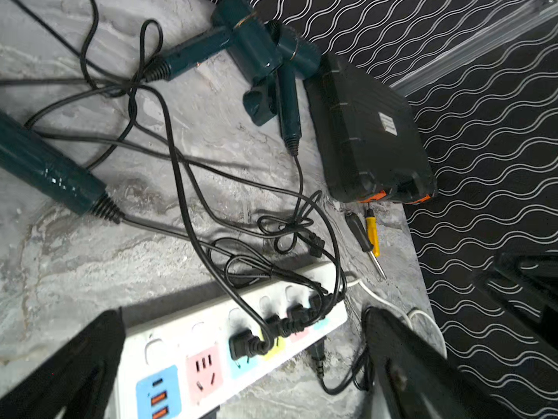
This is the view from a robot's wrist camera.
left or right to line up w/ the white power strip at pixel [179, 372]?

left

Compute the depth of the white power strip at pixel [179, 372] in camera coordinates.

about 21.9 centimetres

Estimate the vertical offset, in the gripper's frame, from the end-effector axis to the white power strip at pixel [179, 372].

down: 14.8 centimetres

